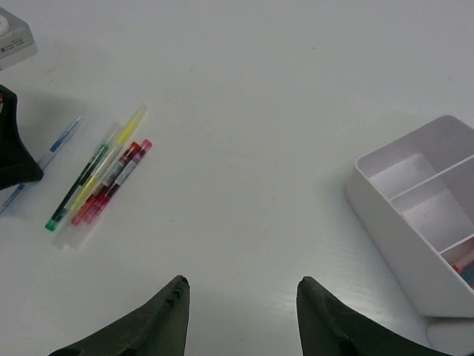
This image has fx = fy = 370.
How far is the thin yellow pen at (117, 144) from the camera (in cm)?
41.4
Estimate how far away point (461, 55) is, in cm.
39.0
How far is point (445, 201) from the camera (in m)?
0.347
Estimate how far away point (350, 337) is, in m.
0.084
